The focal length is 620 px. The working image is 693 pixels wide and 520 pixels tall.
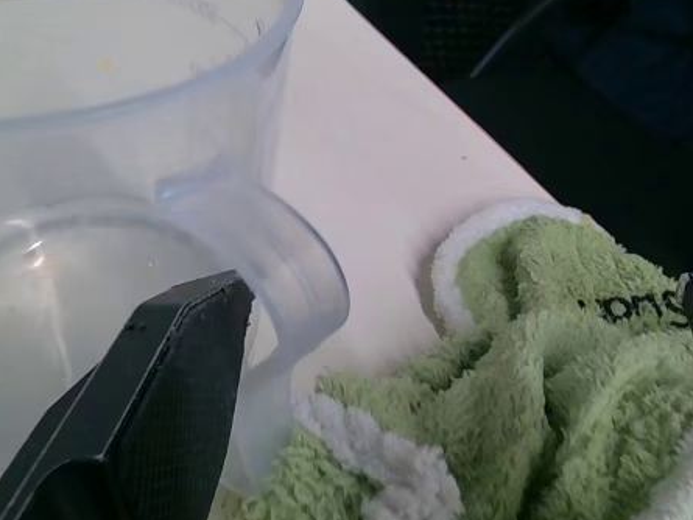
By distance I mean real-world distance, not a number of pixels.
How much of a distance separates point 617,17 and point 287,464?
0.937 metres

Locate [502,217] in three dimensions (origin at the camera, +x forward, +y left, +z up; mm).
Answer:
(209, -54, 15)

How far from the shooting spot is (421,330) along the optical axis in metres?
0.181

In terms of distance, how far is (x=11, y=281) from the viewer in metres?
0.165

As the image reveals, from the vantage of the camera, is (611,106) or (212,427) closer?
(212,427)

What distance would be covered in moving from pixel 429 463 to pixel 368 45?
23.2 cm

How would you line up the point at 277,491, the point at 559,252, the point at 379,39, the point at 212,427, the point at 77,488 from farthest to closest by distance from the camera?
the point at 379,39 > the point at 559,252 > the point at 277,491 > the point at 212,427 > the point at 77,488

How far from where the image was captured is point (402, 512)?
4.19 inches

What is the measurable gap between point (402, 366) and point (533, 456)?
0.047m

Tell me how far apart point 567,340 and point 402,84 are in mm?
171

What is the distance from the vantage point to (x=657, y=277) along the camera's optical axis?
0.191 metres

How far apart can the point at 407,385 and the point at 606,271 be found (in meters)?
0.091

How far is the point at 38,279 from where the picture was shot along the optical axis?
167mm

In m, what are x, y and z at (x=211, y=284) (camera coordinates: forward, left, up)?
(0.090, 0.020, -0.004)

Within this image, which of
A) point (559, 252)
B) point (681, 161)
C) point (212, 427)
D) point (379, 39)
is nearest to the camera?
point (212, 427)

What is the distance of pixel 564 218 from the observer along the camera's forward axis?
0.212m

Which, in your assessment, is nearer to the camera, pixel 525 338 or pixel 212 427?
pixel 212 427

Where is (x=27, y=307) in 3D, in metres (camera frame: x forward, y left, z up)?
(0.161, 0.083, -0.012)

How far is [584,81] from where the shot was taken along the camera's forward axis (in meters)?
0.874

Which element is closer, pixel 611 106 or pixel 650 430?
pixel 650 430

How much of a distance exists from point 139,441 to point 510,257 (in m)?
0.157

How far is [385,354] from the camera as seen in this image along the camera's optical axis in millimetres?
173

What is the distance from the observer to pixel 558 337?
0.148 metres
